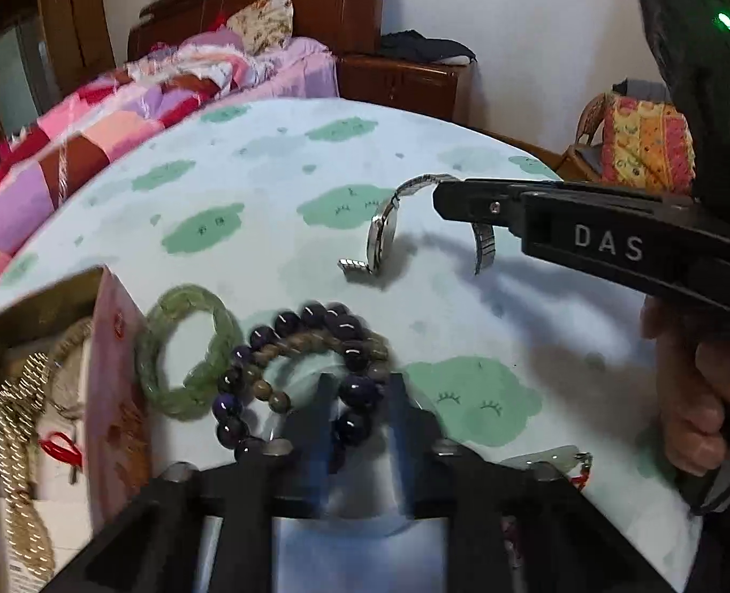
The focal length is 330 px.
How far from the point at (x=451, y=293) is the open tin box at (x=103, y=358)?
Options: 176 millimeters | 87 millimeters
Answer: 176 millimeters
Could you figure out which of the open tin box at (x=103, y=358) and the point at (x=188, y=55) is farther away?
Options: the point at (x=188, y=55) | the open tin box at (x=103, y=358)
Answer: the point at (x=188, y=55)
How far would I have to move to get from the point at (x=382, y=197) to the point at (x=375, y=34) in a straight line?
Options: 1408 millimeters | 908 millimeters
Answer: 1408 millimeters
